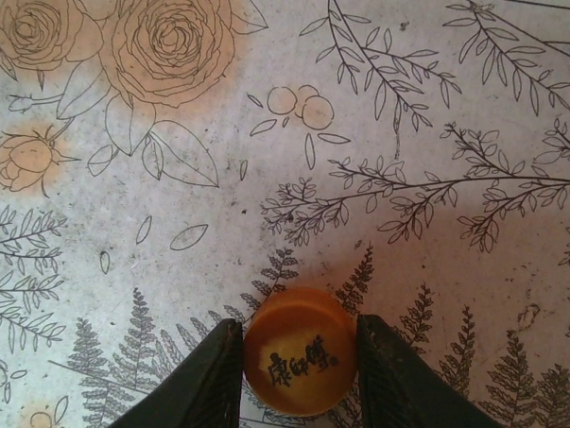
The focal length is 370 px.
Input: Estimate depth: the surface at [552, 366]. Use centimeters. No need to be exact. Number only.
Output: 9
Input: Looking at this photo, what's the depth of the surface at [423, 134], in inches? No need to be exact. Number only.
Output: 4
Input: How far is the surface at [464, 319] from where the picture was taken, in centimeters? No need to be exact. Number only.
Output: 10
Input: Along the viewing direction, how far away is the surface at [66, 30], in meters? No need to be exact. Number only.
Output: 0.11
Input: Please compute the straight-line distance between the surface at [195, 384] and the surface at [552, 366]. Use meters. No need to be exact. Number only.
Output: 0.09
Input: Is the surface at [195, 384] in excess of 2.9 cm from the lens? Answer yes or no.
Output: yes
